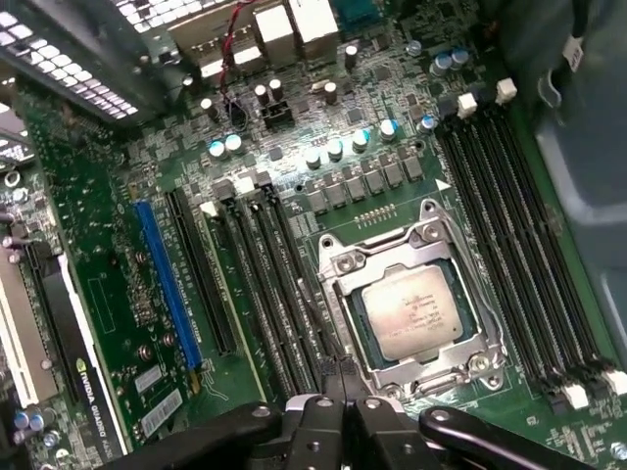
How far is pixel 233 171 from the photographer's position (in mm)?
207

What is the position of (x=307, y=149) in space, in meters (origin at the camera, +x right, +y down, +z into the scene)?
(-0.002, -0.047, 0.197)

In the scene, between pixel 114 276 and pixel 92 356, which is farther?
pixel 114 276

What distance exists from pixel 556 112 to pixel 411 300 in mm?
113

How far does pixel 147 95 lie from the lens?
192 mm

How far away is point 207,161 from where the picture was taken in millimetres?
207

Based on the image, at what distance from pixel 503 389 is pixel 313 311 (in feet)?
0.342

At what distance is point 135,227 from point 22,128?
99mm

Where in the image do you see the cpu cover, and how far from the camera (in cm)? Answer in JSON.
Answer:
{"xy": [342, 267], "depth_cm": 19.5}

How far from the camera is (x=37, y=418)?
201 mm

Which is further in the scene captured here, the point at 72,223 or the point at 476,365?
the point at 476,365

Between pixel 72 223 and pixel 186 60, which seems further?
pixel 186 60

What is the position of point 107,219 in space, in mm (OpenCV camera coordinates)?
(-88, -10, 167)

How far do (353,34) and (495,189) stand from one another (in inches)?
4.35

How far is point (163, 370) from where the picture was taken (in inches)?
6.64

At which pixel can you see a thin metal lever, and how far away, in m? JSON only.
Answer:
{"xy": [325, 281], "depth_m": 0.201}

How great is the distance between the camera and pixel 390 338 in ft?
0.629

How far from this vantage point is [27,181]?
214 mm

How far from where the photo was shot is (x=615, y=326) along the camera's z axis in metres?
0.188
